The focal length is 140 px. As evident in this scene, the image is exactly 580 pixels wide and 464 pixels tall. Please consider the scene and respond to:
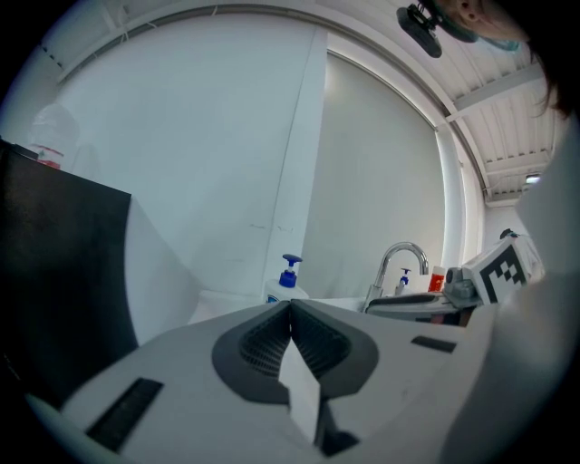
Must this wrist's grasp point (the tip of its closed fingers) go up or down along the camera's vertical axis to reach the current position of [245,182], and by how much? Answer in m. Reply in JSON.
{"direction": "up", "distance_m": 0.184}

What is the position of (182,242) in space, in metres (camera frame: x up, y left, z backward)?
(-0.025, 0.279, -0.299)

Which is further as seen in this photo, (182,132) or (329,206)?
(329,206)

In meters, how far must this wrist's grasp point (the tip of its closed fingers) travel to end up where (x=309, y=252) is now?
0.45

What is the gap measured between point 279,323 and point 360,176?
28.48 inches

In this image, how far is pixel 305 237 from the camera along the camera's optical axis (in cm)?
55.1

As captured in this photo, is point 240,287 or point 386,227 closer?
point 240,287

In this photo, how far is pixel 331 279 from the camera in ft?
1.89

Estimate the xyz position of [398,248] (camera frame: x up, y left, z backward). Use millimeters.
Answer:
(-47, -314, -339)

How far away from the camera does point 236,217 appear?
0.33m

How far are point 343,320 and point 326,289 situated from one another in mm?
555

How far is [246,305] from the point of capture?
0.32 metres

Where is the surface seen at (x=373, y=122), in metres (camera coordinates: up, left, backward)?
(0.707, -0.532, -0.656)

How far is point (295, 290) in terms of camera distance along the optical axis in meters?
0.23

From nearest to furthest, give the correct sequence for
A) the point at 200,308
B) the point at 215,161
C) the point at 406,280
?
1. the point at 200,308
2. the point at 215,161
3. the point at 406,280

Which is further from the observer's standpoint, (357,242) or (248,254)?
(357,242)

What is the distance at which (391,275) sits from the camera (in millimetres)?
678

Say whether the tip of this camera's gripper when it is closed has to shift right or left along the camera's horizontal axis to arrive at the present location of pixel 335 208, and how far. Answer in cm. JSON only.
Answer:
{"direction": "right", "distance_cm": 19.0}

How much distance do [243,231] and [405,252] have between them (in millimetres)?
929

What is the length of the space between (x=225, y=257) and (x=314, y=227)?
14.23 inches

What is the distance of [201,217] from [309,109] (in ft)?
1.59

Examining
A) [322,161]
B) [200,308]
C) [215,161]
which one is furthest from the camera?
[322,161]

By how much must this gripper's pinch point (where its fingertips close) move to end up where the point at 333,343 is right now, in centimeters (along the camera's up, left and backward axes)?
(-0.6, -1.5, 5.0)

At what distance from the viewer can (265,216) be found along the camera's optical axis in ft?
1.14

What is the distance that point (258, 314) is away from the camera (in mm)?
83

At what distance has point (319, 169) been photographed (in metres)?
0.56

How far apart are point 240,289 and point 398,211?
886 mm
